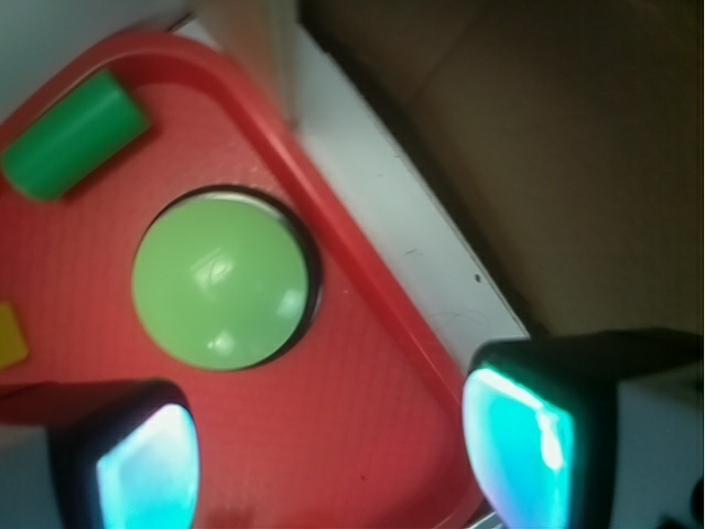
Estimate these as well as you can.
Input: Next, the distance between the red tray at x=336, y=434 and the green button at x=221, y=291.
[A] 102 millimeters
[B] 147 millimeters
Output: A
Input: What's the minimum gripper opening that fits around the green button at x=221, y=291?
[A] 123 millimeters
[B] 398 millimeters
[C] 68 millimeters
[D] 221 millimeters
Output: C
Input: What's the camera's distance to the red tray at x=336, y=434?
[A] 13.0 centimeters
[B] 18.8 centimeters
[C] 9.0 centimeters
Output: B
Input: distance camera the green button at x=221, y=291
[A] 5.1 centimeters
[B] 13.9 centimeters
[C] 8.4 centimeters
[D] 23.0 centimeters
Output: B
